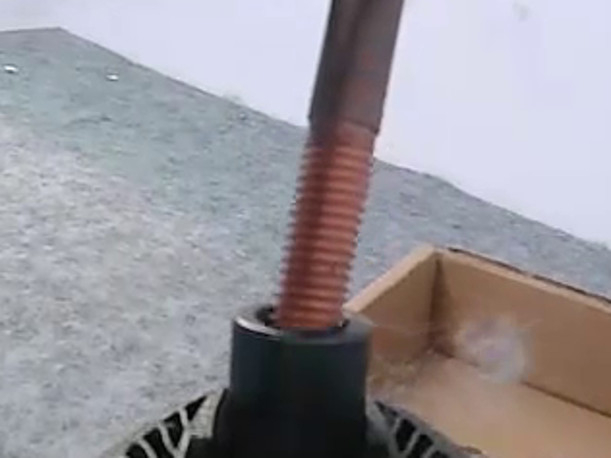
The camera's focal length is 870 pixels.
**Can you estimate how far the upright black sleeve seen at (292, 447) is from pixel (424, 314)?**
22.2 cm

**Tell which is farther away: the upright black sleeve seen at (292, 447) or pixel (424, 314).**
pixel (424, 314)

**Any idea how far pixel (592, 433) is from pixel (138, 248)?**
19.3 cm

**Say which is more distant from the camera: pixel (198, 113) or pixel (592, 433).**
pixel (198, 113)

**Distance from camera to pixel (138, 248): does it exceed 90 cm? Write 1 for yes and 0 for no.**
0

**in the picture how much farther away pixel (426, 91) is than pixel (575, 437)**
24.0 cm

